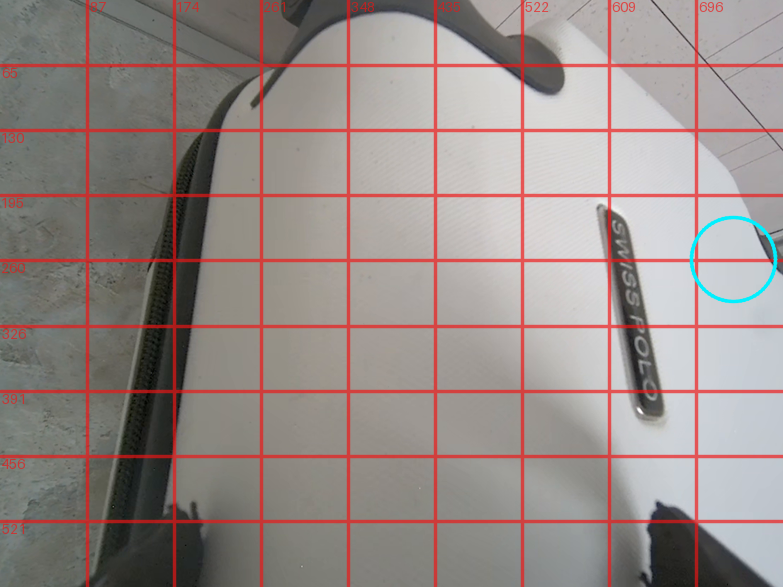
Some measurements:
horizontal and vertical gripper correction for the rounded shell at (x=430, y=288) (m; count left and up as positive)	[+0.00, +0.04]
